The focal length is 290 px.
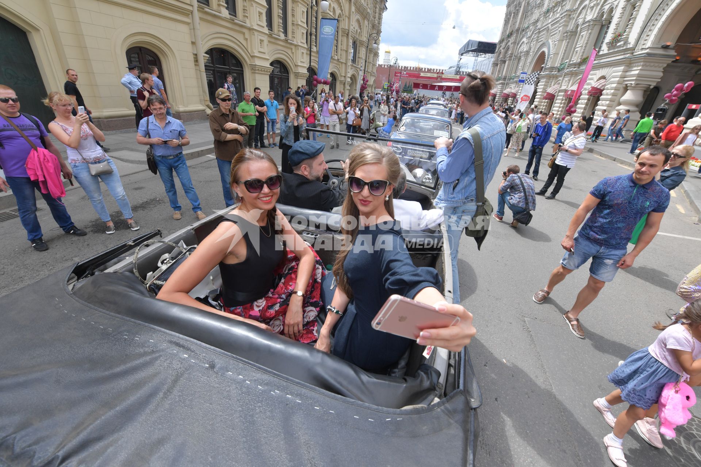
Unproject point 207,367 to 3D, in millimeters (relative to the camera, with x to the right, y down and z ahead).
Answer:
(-535, 502, 1067)

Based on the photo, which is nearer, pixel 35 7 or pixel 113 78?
pixel 35 7

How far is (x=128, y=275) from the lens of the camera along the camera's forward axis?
1731 millimetres

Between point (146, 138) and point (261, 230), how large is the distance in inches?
140

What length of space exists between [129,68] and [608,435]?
1306 cm

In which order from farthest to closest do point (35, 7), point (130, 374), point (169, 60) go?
point (169, 60), point (35, 7), point (130, 374)

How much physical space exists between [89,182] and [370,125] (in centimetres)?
1361

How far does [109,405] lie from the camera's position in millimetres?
951

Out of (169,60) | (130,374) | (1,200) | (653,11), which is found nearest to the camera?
(130,374)

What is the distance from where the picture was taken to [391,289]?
1.27 metres

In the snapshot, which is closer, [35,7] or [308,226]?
[308,226]

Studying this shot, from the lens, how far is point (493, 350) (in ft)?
9.43

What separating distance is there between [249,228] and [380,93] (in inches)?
1643

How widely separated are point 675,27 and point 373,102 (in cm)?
1986

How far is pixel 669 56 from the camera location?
57.5 ft

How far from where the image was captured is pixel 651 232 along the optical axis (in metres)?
2.68

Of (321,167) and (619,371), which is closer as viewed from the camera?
(619,371)

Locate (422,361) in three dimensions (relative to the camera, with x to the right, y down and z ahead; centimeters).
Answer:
(41, 73, 163)

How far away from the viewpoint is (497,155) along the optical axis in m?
2.64

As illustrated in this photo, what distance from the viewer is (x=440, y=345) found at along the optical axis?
99 cm

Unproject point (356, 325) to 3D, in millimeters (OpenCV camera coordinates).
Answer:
(35, 499, 1555)

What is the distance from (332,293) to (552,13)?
44873 millimetres

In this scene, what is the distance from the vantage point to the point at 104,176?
13.1ft
